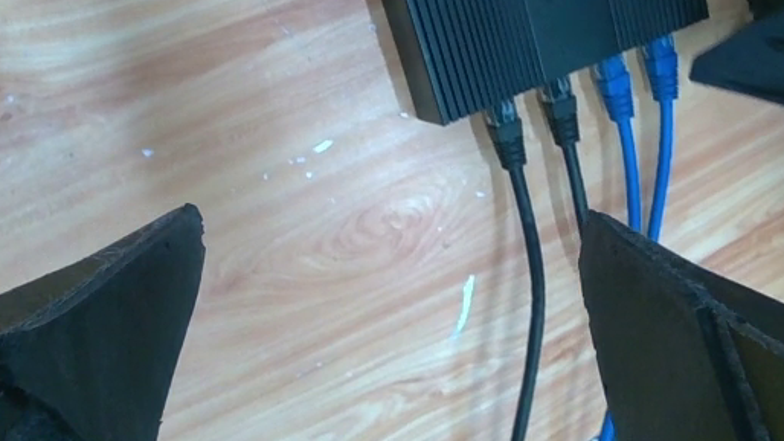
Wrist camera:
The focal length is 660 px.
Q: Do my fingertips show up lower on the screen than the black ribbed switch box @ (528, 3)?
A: yes
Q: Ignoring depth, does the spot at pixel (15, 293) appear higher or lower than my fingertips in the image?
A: lower
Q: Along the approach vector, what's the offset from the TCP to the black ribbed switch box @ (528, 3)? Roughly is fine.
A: 5 in
